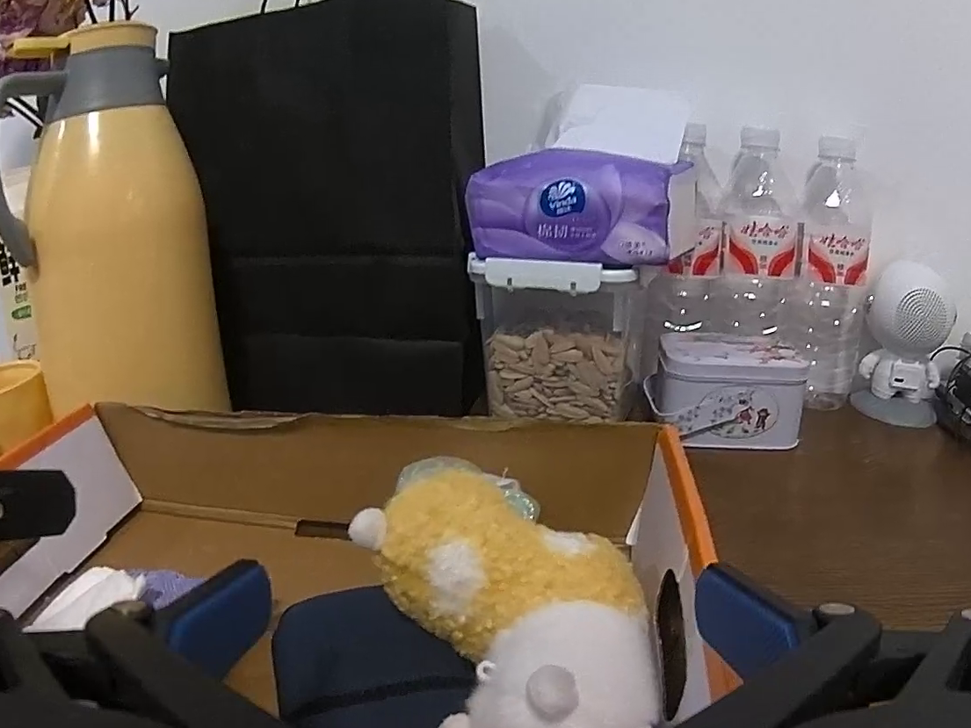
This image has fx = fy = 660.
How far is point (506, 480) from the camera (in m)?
0.282
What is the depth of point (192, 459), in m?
0.344
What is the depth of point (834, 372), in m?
0.485
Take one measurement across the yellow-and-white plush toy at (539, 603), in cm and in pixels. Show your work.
Physical size ≈ 7.0 cm
Edges: (448, 643), (632, 563)
Size in pixels = √((632 − 448)² + (643 − 563)²) = 201 px
